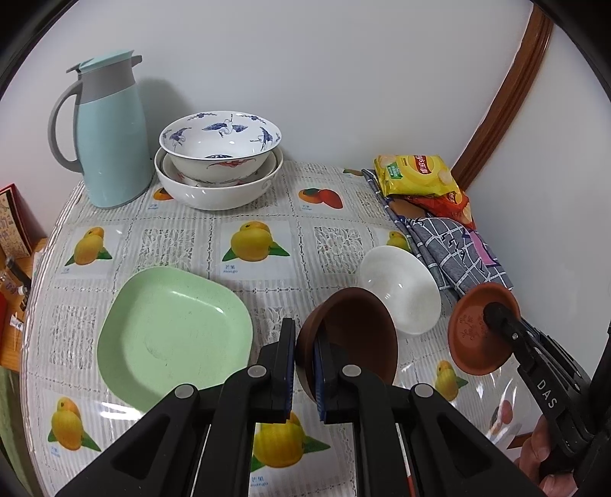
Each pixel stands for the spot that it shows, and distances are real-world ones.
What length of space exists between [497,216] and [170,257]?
30.20 inches

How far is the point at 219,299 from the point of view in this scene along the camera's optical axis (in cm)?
22.1

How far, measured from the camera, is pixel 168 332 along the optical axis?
0.657 ft

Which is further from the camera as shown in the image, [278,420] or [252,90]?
[252,90]

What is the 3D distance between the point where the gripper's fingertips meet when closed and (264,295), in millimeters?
144

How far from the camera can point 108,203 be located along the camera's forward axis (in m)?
0.26

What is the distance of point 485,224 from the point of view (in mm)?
530

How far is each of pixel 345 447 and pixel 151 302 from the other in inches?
9.93

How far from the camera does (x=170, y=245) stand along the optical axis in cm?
26.7

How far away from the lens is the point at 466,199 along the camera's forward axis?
0.45m

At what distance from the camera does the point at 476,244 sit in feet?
1.35

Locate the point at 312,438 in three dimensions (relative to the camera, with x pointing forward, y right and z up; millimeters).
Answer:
(189, 11, -172)

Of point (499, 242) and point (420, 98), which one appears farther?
point (499, 242)

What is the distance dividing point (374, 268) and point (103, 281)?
345 millimetres

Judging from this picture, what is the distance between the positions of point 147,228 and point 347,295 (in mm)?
288

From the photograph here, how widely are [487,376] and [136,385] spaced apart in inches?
19.53

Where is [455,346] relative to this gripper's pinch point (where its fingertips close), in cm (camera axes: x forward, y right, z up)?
(0.6, 11.1, -2.3)

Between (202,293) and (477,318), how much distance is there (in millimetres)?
250

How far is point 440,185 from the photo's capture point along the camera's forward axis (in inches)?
15.90

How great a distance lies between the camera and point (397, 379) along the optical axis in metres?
0.25

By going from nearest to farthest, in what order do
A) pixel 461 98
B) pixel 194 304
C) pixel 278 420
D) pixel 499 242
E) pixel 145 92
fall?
pixel 278 420, pixel 194 304, pixel 145 92, pixel 461 98, pixel 499 242

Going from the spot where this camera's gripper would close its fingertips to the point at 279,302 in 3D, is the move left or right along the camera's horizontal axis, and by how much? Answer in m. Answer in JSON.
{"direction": "left", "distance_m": 0.026}

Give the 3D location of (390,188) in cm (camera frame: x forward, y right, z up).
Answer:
(42.4, 17.6, 15.4)

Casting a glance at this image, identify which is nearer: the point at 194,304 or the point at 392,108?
the point at 194,304

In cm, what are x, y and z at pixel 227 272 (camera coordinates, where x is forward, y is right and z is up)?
(26.7, -8.8, -0.8)

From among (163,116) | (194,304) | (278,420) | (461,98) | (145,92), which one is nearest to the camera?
(278,420)

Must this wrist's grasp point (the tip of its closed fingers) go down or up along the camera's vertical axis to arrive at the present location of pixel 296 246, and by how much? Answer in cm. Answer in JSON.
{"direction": "up", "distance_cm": 6.2}
